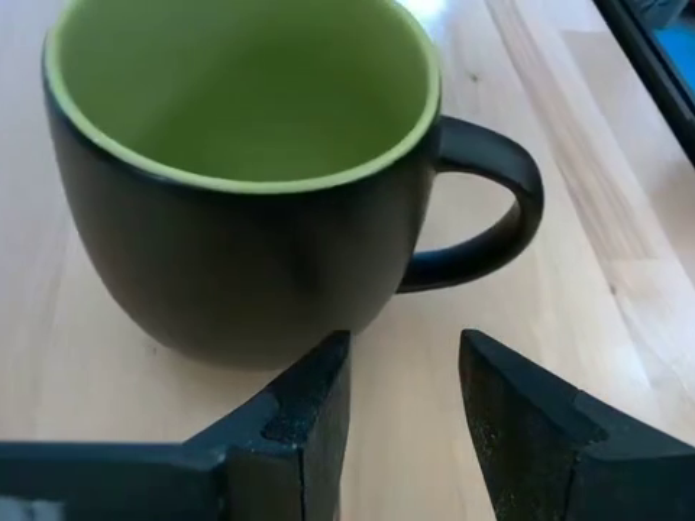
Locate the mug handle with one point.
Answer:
(494,196)

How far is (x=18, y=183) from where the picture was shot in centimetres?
19.9

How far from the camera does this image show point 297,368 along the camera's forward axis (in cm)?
8.3

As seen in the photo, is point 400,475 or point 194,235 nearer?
point 194,235

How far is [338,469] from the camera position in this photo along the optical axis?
0.085m

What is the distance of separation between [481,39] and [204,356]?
10.53 inches

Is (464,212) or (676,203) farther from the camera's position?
(676,203)

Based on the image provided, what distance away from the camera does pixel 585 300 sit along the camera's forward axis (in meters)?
0.208

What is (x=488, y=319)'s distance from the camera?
196 mm

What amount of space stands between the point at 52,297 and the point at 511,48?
289 mm

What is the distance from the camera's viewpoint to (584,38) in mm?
316

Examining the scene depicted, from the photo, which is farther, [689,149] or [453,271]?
[689,149]

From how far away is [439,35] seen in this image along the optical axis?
29.3cm

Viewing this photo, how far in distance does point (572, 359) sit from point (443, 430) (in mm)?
66

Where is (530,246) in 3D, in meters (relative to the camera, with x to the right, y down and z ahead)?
(0.087, -0.006, 0.219)

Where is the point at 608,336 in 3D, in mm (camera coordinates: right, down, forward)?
(114, 33, 200)

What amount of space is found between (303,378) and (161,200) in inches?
1.65

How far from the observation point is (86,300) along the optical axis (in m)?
0.178
